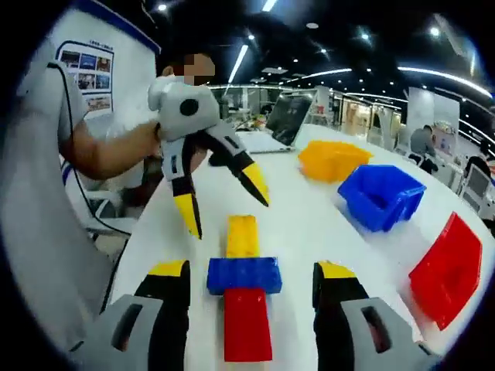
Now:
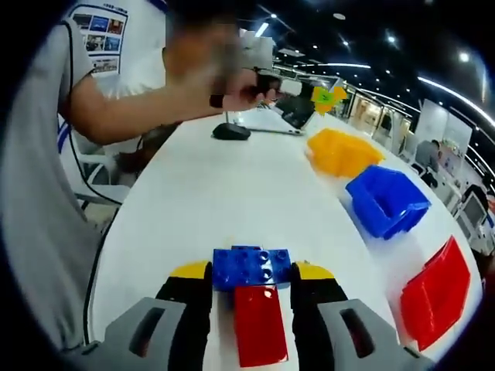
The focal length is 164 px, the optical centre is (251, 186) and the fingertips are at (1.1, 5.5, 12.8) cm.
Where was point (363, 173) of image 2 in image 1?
[352, 174]
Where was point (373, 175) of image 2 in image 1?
[361, 173]
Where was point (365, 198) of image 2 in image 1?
[358, 197]
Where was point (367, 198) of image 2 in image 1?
[360, 196]
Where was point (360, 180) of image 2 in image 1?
[351, 181]
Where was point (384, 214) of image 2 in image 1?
[377, 207]
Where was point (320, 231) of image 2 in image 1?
[318, 236]
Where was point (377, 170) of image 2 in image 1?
[365, 168]
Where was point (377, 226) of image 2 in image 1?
[373, 220]
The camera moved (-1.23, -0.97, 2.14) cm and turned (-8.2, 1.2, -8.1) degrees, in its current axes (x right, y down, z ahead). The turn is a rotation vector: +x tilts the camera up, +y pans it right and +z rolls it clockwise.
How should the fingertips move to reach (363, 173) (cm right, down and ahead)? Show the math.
Same point in image 1: (352, 174)
Lens distortion: too large to triangulate
Depth ≈ 23.9 cm
Right of the camera ≈ 19.9 cm
Down from the camera ≈ -2.3 cm
From the fingertips = (right, down, depth) - fingertips = (19.9, -2.3, 23.9) - (1.1, 5.5, 12.8) = (18.8, -7.8, 11.1) cm
Would the fingertips close on that exact spot? no
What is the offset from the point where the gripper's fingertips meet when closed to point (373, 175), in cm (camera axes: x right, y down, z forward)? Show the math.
Same point in image 1: (361, 173)
Lens distortion: too large to triangulate
Depth ≈ 23.9 cm
Right of the camera ≈ 22.4 cm
Down from the camera ≈ -2.1 cm
From the fingertips = (right, down, depth) - fingertips = (22.4, -2.1, 23.9) - (1.1, 5.5, 12.8) = (21.3, -7.6, 11.1) cm
Would the fingertips close on that exact spot? no
